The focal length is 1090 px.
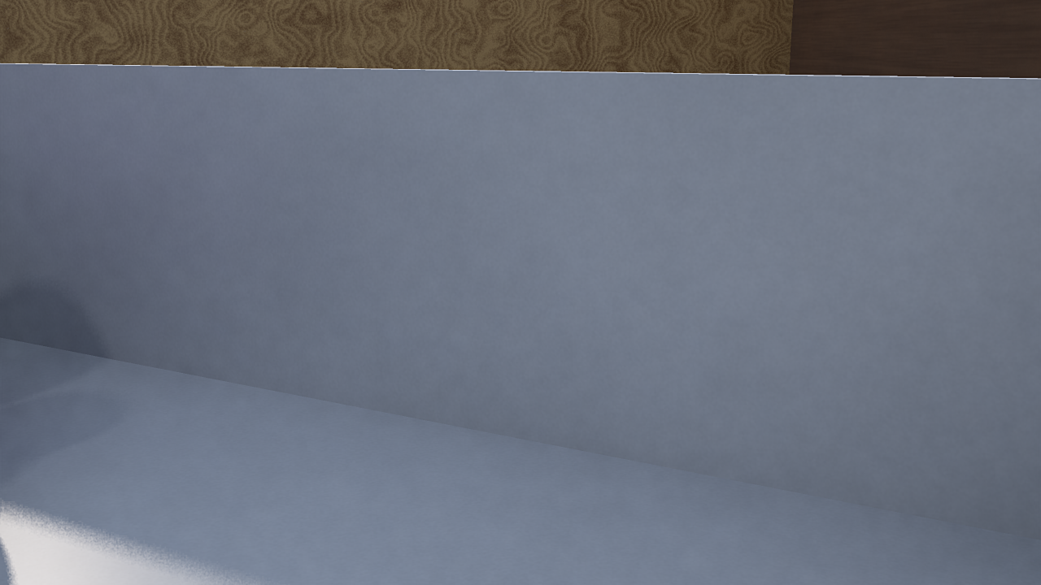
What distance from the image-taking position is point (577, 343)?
207 mm

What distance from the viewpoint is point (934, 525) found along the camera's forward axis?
17.8 centimetres

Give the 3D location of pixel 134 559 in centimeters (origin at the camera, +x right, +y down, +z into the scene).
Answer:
(-5.8, 4.0, 16.4)

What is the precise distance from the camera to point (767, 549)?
169 mm

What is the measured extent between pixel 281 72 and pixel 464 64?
1.058 meters

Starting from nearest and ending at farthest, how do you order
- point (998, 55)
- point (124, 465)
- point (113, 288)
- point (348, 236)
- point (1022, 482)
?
point (1022, 482), point (124, 465), point (348, 236), point (113, 288), point (998, 55)

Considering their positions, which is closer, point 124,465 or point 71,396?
point 124,465

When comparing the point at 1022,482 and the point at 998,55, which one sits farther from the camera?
the point at 998,55

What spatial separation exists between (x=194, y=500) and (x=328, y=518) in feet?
0.082

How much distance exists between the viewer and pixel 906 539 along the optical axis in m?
0.173

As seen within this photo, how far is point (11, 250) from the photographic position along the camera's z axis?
28.2 centimetres

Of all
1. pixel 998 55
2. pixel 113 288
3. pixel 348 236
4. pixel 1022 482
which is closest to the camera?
pixel 1022 482

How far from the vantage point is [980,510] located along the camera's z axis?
17.7 centimetres

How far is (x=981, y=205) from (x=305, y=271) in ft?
0.447

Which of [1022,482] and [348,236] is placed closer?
[1022,482]

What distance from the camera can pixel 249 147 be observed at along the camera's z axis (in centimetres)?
23.7

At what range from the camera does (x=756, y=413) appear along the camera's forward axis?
0.192m

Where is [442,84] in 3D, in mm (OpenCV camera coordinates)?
(-15, -40, 210)

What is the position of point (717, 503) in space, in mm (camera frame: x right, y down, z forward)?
(34, 36, 186)

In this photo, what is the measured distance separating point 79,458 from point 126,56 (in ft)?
3.445

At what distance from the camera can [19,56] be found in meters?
1.129

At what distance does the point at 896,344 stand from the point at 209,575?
0.114 metres

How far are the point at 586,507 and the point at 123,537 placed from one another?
75mm
